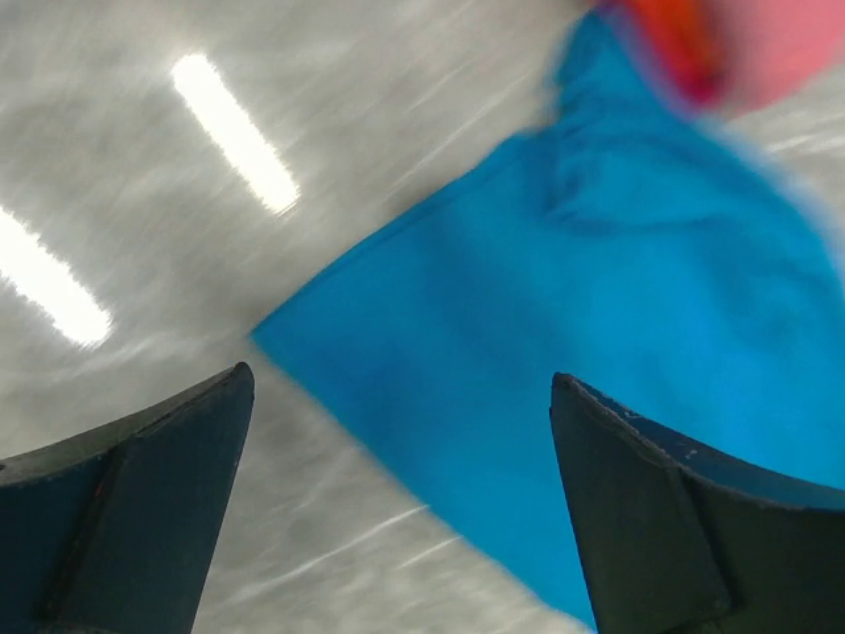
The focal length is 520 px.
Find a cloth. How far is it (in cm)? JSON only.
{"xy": [611, 251], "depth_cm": 28.8}
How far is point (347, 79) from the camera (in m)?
0.226
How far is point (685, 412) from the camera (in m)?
0.342
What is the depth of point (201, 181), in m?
0.212
